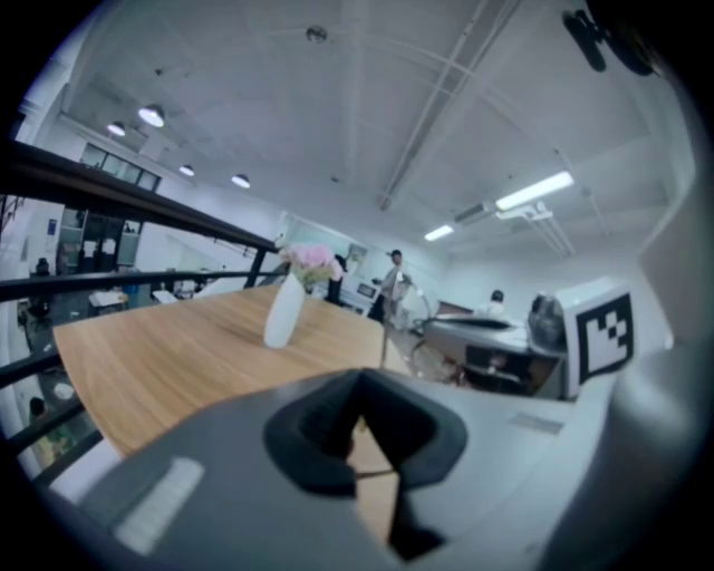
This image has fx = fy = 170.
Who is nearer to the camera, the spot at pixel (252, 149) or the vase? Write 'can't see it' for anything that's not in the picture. the vase
